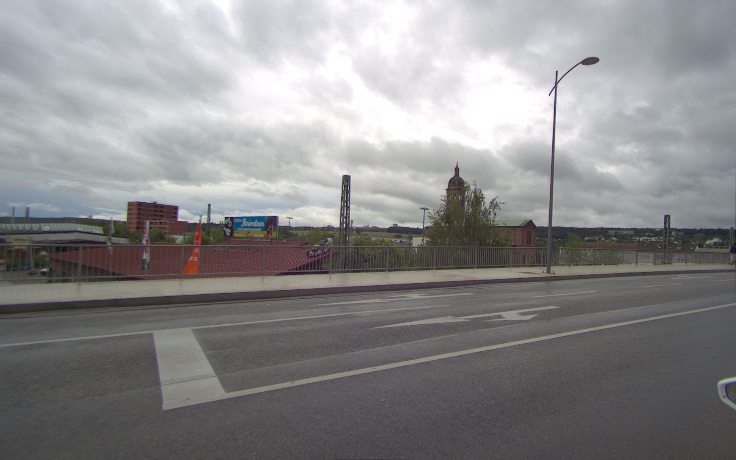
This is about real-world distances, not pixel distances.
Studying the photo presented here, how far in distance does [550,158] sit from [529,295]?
11091 mm

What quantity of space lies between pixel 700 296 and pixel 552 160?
30.8 ft

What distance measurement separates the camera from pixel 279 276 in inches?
376

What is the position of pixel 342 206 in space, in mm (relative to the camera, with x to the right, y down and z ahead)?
(-1656, -1426, 21678)

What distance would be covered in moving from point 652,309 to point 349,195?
55.6ft

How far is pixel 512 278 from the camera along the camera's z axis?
39.6 feet

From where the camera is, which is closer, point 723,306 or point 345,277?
point 723,306

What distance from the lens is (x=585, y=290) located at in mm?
9017

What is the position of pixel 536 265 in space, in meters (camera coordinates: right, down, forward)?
(7.76, 1.46, 17.61)

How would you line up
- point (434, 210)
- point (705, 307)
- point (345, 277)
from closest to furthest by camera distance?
point (705, 307) → point (345, 277) → point (434, 210)

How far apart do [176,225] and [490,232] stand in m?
22.0

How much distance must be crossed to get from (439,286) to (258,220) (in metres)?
30.6

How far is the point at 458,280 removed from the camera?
10490mm

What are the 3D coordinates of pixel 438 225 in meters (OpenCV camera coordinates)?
(5.25, -0.54, 29.37)

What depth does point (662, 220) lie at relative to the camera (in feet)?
141

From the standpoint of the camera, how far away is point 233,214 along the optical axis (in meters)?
39.1

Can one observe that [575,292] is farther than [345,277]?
No

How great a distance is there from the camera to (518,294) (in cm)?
781

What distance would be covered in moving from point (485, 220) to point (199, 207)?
19405mm

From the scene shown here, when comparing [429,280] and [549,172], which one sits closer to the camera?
[429,280]

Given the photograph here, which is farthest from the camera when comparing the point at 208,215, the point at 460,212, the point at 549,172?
the point at 208,215

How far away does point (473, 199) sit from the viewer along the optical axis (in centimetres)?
2697

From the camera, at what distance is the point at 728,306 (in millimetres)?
7250
